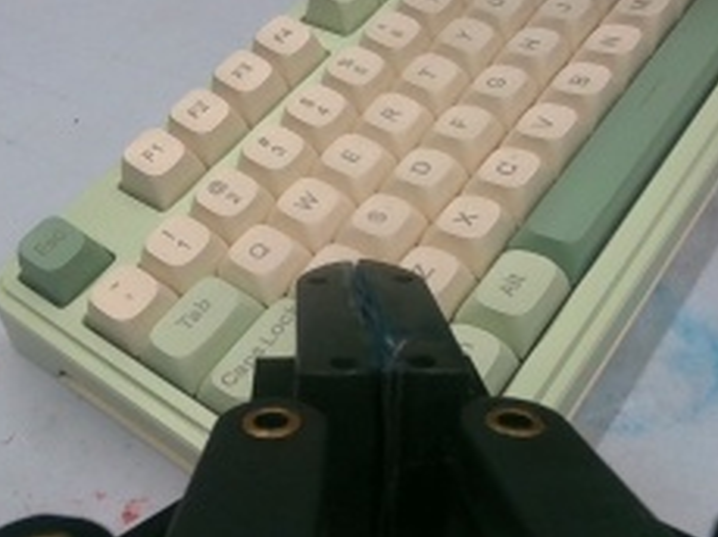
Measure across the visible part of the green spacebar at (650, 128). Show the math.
True span ≈ 1.8 cm
Opposite edges: (615, 103), (670, 143)
Apparent span = sqrt((670 - 615)^2 + (143 - 103)^2) = 68 px
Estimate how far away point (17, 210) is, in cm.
24.4
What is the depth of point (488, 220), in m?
0.158
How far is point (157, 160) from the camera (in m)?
0.182
